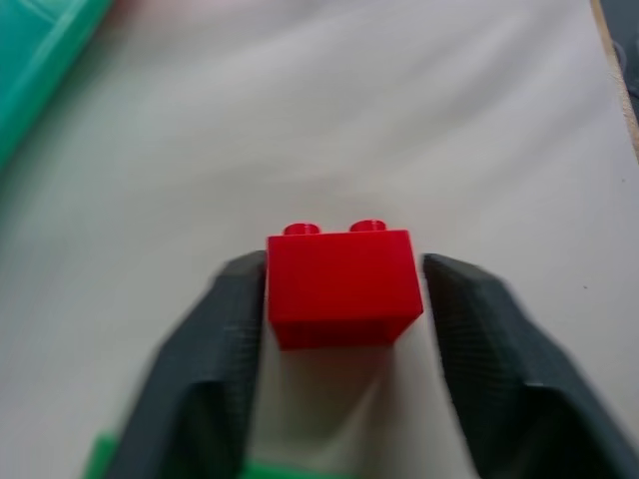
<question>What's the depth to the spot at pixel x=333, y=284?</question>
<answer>9.0 centimeters.</answer>
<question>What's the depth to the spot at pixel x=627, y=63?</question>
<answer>14.8 centimeters.</answer>
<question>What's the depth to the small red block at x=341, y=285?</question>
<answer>9.0 centimeters.</answer>
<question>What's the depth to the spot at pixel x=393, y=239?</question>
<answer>9.5 centimeters.</answer>
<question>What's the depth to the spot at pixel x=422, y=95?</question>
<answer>14.4 centimeters.</answer>
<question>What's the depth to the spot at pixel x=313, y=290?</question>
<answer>8.9 centimeters.</answer>
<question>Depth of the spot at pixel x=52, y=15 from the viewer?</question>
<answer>13.0 centimeters.</answer>
